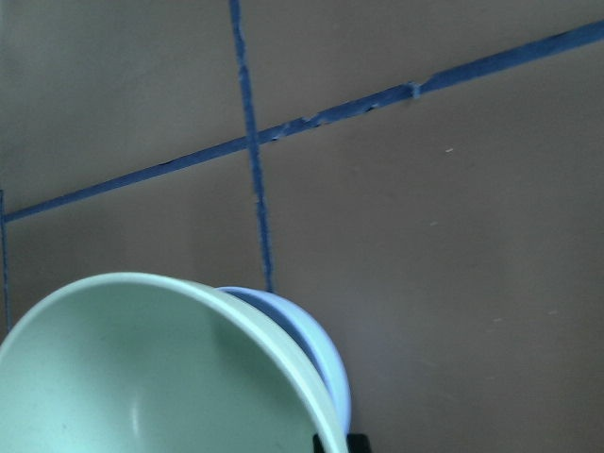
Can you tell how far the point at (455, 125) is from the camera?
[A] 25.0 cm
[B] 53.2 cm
A

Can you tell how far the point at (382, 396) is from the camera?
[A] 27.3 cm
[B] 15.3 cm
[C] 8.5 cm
A

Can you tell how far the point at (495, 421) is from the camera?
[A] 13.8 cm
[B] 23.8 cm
B

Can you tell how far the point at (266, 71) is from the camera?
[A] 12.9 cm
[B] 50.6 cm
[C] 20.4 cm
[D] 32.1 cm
D

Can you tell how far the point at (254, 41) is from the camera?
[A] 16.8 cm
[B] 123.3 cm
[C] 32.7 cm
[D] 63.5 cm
C

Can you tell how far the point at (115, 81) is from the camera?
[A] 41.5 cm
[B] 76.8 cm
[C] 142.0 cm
A

